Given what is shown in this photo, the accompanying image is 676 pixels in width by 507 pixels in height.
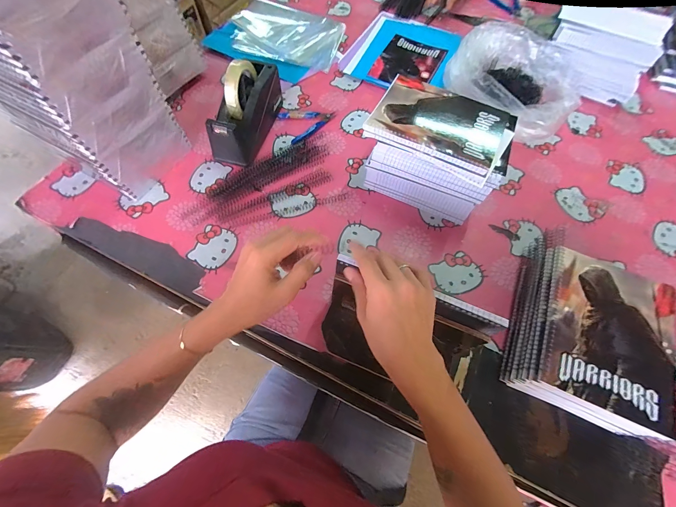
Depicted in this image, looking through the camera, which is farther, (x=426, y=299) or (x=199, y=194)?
(x=199, y=194)

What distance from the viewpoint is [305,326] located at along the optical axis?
47.1cm

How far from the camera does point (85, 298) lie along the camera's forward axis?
1.374 m

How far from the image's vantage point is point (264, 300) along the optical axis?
31.7 cm

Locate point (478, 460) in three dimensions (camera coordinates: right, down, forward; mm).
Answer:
(140, 206, 300)

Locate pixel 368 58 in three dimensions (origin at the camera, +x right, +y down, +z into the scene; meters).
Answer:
(0.077, -0.497, 0.768)

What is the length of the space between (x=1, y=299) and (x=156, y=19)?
51.75 inches

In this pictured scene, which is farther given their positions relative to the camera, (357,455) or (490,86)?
(490,86)

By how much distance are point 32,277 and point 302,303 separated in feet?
5.429

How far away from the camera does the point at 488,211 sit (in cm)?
57.9

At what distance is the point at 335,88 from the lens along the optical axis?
72.8cm

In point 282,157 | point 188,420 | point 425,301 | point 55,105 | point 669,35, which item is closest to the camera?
point 425,301

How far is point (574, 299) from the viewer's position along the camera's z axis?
40.3cm

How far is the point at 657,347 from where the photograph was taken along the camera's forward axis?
378 millimetres

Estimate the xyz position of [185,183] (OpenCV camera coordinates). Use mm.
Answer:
(-297, -136, 589)

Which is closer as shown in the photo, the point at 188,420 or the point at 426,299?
the point at 426,299

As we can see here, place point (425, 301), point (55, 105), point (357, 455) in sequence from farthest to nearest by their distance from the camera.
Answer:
point (357, 455), point (55, 105), point (425, 301)

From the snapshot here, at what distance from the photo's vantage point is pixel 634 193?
61.9cm

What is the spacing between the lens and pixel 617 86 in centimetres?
69.8

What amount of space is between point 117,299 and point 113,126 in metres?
1.219

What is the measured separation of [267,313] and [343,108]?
550 millimetres

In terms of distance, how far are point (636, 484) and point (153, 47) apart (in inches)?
42.16

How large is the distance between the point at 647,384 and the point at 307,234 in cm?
43.5
